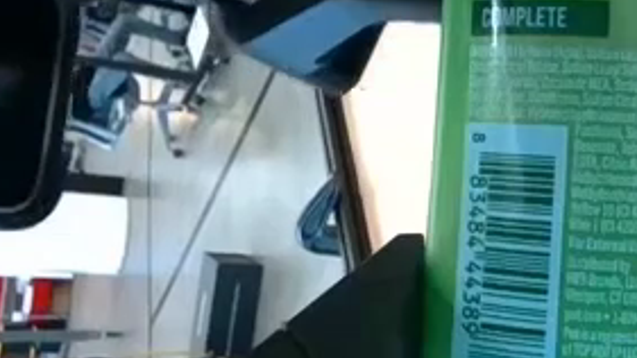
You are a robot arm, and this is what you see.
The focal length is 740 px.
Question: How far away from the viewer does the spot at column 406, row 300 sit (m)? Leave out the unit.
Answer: 0.086

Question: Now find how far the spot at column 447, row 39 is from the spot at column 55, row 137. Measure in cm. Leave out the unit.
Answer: 8.1

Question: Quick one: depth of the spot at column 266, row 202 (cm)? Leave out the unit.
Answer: 348.5

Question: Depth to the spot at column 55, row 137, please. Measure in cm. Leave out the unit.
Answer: 14.1

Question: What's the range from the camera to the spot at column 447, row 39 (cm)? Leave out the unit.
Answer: 8.8

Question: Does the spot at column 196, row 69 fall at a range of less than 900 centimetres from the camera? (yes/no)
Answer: yes

